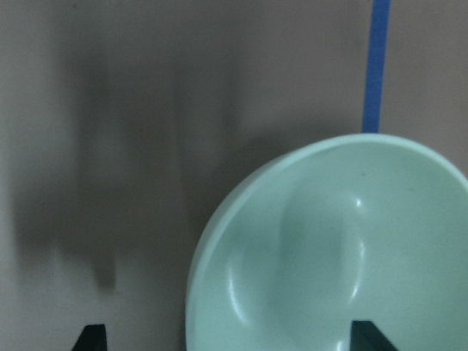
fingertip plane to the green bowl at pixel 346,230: 4.4 centimeters
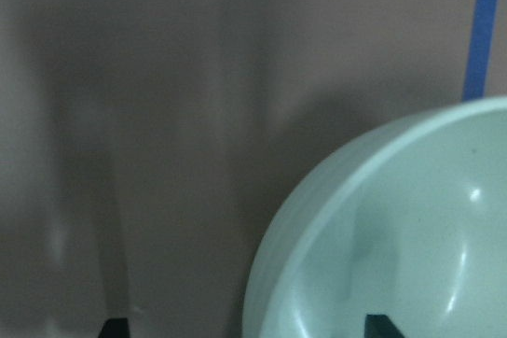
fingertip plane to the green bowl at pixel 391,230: 0.9 centimeters
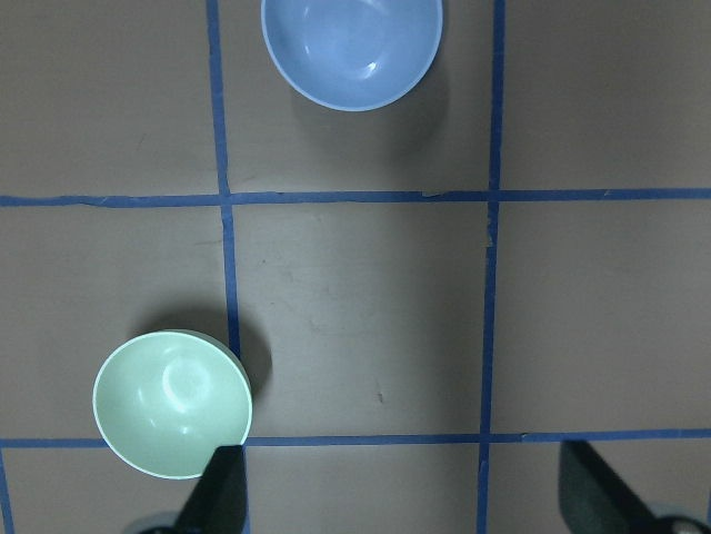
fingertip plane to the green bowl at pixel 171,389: 31.9 centimeters
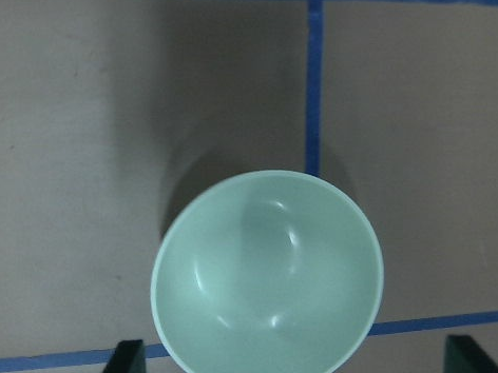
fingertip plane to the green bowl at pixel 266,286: 16.5 centimeters
